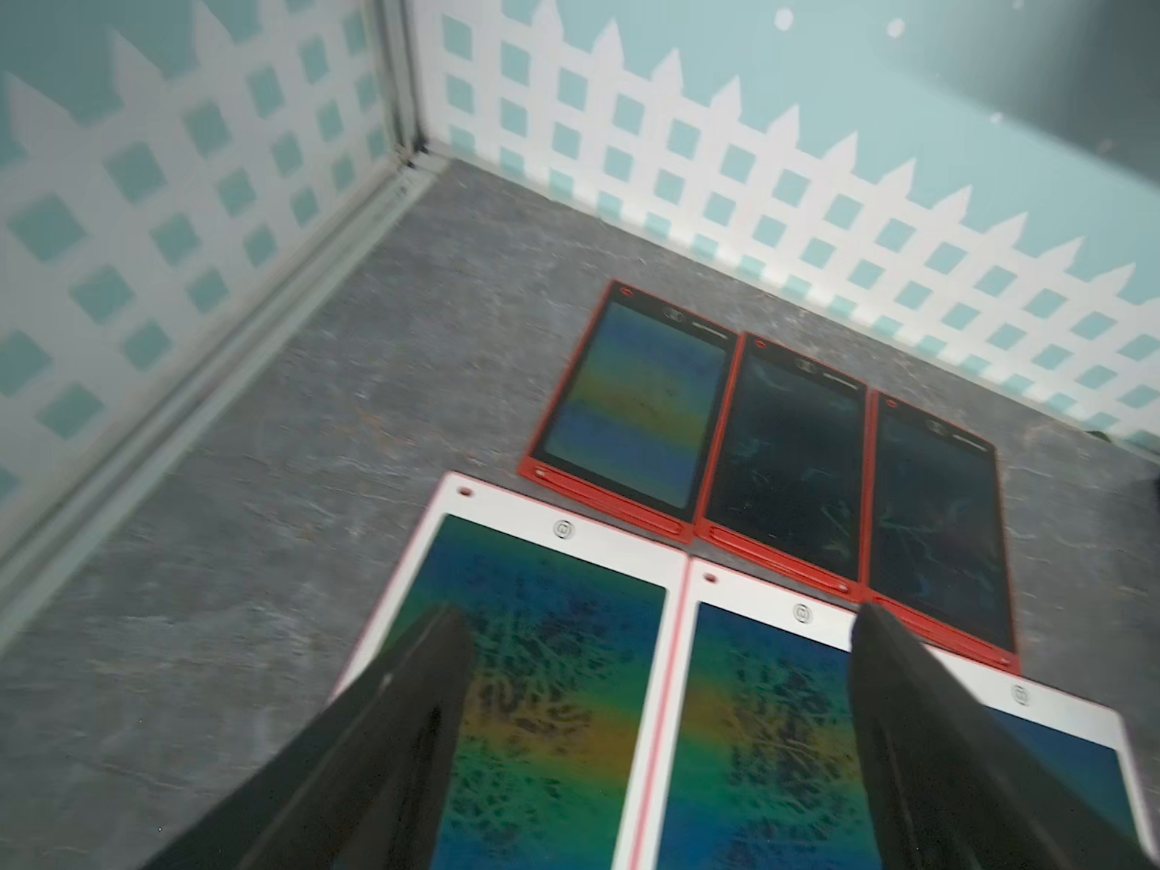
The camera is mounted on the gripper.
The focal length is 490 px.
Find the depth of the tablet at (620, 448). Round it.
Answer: It's about 45 cm away.
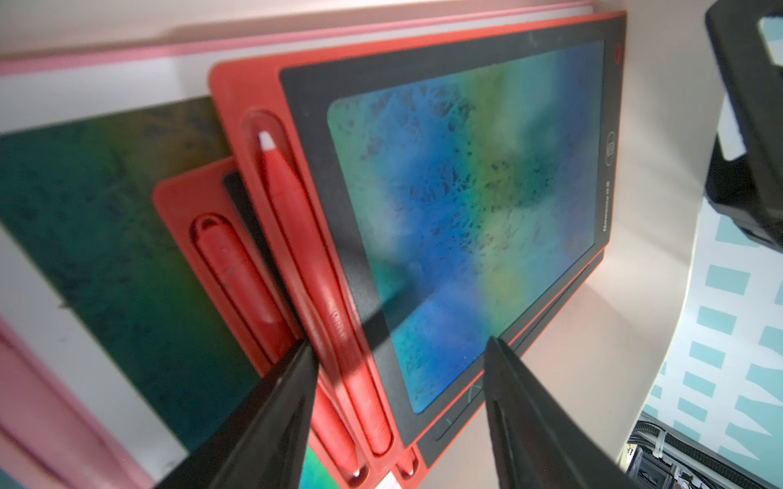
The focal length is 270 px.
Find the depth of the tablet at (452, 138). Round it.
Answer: It's about 10 cm away.
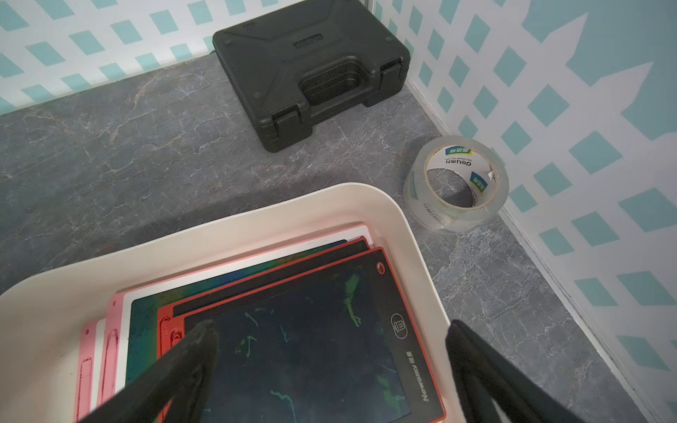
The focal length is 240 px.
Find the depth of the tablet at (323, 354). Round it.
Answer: It's about 22 cm away.
